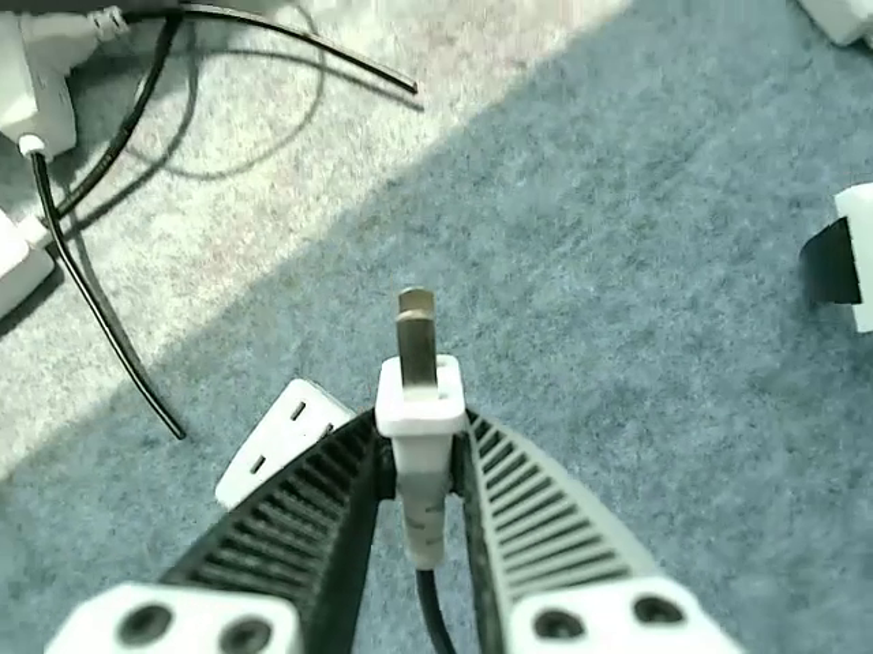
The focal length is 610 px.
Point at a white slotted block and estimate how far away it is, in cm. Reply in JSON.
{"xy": [278, 444], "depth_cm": 21.0}
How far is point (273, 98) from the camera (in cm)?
26.2
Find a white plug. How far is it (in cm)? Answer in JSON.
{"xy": [413, 405], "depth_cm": 11.6}
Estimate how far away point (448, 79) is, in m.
0.257
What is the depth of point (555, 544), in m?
0.089
